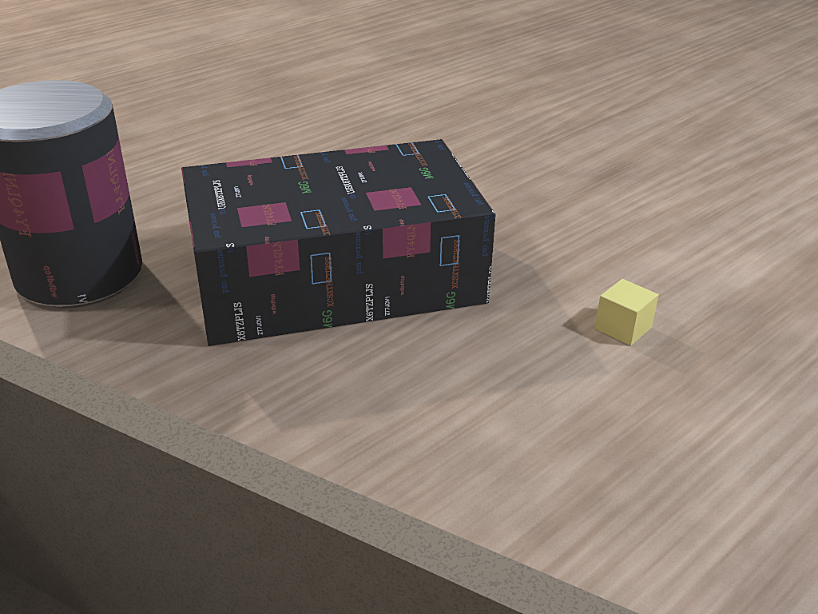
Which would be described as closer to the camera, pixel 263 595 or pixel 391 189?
pixel 263 595

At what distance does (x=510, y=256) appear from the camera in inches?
22.10

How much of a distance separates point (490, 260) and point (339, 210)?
0.291ft

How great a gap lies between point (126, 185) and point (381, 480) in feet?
0.77

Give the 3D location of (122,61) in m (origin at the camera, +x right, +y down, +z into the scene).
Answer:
(-0.267, -0.228, 0.831)

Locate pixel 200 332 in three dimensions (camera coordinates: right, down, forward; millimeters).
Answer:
(-115, 14, 492)

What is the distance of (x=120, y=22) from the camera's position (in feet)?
3.03

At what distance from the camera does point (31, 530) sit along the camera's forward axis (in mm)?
324

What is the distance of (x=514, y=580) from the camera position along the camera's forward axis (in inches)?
8.48

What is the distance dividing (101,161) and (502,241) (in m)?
0.25

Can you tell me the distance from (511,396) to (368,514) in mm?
230

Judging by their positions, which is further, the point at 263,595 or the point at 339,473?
the point at 339,473

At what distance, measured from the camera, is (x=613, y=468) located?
41.2cm

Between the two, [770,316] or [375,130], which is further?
[375,130]

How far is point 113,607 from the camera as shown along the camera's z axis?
32.3 centimetres

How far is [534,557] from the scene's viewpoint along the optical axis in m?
0.37

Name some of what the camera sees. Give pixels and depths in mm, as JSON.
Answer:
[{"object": "can", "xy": [65, 195], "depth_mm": 468}]

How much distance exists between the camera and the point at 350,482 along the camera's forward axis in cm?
40.3
